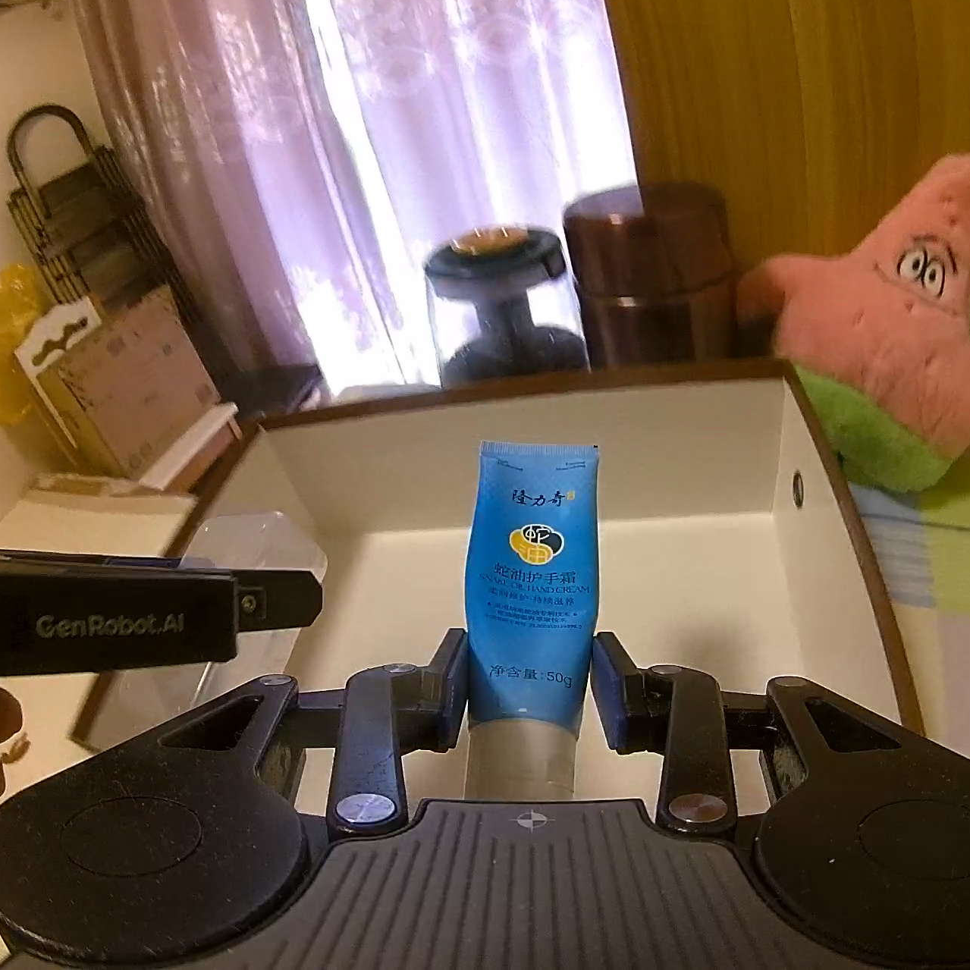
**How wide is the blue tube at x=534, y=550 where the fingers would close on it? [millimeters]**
34 millimeters

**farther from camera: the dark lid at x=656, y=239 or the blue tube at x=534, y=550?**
the dark lid

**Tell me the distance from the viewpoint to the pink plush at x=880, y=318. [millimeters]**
284 millimeters

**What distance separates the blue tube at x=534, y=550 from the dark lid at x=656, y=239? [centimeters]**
24.8 centimeters

